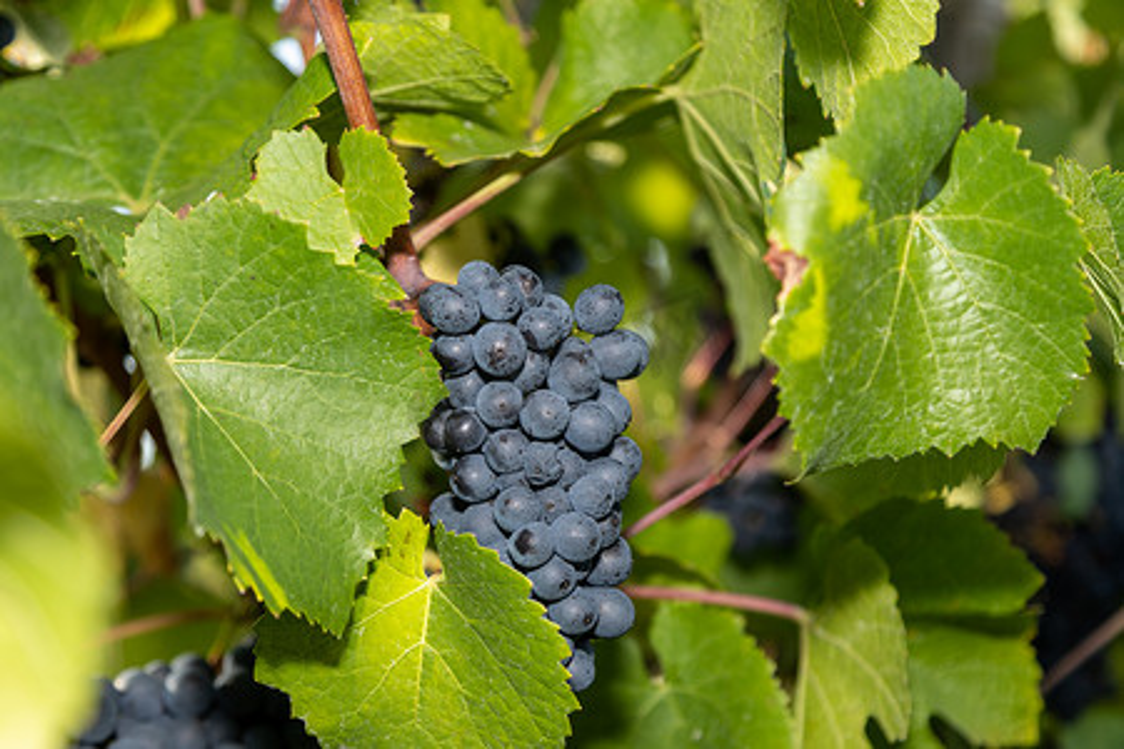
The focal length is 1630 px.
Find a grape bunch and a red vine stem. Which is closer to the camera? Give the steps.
Grape bunch: at (540, 440), depth ≈ 46.3 cm
Red vine stem: at (720, 600), depth ≈ 55.9 cm
Comparison: 46.3 < 55.9
Answer: grape bunch
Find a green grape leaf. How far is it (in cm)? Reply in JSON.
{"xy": [278, 393], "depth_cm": 43.9}
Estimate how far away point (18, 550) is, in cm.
31.0
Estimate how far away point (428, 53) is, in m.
0.495
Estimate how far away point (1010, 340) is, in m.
0.449
